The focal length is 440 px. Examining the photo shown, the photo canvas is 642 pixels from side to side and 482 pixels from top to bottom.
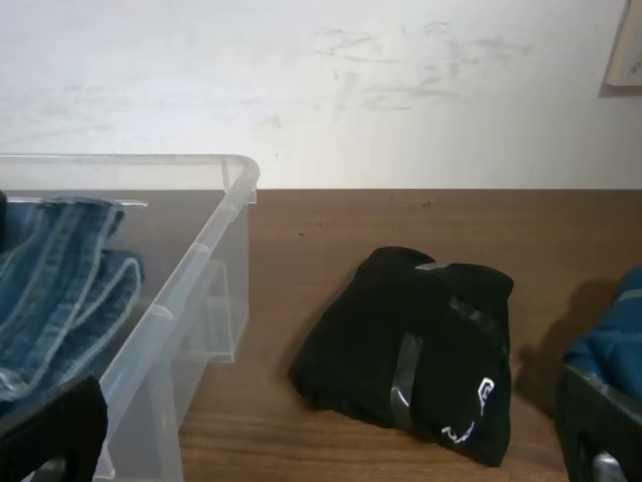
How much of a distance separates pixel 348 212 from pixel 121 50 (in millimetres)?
358

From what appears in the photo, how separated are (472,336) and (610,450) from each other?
0.223 metres

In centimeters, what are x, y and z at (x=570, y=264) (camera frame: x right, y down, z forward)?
(26.2, 2.5, 45.9)

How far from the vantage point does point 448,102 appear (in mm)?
575

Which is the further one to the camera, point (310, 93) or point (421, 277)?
point (310, 93)

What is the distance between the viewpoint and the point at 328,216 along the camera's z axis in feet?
1.834

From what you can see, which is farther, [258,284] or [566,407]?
[258,284]

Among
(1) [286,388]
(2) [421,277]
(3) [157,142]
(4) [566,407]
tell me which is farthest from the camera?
(3) [157,142]

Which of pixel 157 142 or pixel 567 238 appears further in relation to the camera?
pixel 157 142

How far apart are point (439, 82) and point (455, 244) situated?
8.62 inches

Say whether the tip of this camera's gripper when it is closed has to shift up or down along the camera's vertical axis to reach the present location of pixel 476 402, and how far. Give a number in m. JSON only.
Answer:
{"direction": "down", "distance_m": 0.060}

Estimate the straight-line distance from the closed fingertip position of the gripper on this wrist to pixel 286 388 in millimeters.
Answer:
234

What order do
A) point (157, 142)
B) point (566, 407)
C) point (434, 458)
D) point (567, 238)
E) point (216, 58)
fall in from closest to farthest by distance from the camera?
point (566, 407), point (434, 458), point (567, 238), point (216, 58), point (157, 142)

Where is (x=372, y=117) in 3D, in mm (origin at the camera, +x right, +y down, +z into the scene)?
(69, -166, 585)

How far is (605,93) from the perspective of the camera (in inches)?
22.37

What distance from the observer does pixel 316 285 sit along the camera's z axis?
0.430 meters

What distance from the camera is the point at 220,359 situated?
340 mm

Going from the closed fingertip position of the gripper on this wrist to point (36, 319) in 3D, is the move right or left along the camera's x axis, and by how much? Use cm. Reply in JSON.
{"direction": "left", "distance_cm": 16.6}

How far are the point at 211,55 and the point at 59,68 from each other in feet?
0.675

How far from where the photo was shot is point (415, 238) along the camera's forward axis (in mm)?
509

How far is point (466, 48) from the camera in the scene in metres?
0.542

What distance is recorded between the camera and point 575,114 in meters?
0.582

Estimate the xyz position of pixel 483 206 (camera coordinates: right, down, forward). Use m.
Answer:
(0.215, -0.045, 0.579)

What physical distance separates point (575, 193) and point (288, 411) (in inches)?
20.90

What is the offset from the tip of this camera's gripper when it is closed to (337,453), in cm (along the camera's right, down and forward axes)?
(1.3, 9.8, 17.5)

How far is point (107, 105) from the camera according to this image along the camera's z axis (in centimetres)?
58.0

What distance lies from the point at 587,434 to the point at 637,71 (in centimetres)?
63.8
